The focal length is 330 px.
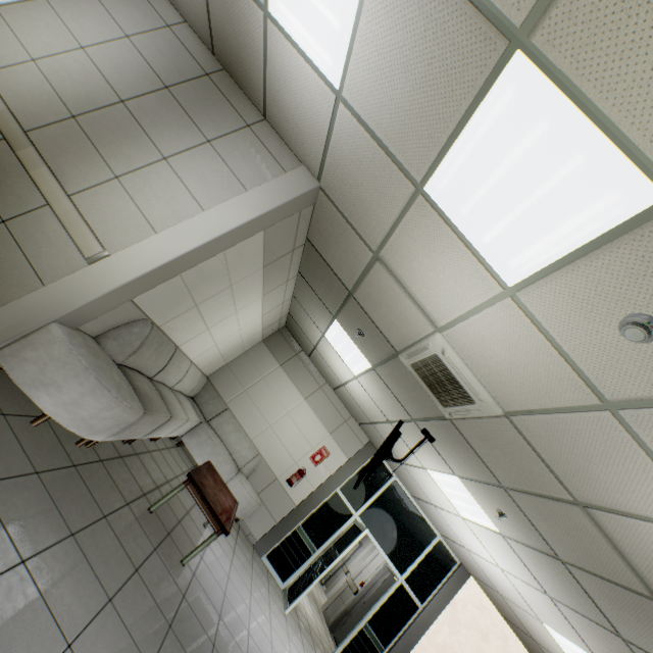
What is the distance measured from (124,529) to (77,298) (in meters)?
2.03

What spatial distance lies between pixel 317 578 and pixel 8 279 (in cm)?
645

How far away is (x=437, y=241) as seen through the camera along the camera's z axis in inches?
103

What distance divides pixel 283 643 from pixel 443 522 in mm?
3700

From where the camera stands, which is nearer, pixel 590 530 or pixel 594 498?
pixel 594 498

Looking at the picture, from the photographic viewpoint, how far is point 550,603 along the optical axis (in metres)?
4.71

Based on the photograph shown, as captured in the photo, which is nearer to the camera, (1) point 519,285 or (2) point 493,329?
(1) point 519,285

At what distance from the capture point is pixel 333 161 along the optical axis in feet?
10.2

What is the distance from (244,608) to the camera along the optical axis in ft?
13.7

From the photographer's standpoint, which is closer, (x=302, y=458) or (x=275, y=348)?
(x=302, y=458)

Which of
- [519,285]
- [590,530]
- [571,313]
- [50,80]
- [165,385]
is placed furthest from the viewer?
[165,385]

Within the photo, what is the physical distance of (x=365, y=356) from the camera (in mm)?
5113

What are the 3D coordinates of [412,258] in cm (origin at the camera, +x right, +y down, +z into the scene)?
(78, -61, 296)

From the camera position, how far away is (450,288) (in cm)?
278

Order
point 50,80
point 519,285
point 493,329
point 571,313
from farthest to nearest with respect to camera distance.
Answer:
1. point 50,80
2. point 493,329
3. point 519,285
4. point 571,313

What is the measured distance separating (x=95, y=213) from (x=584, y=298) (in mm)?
3857

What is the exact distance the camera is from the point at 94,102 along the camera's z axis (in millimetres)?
3301

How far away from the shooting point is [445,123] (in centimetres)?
202

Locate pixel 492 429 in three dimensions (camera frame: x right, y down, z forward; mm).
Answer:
(1750, 1082, 3445)

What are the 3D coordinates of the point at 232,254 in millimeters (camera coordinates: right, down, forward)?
(-1040, -793, 3598)

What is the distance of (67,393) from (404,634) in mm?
7966

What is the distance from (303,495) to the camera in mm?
7160

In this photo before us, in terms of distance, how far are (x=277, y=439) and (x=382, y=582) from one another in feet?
17.9
